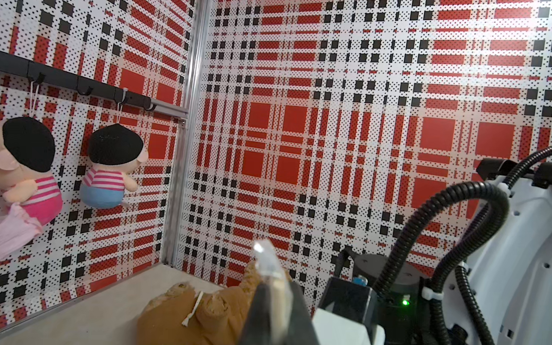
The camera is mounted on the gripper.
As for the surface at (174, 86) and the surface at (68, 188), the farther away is the surface at (174, 86).
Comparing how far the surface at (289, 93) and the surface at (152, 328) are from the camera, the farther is the surface at (289, 93).
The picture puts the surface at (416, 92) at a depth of 24.5 inches.
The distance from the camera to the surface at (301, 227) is 28.9 inches.
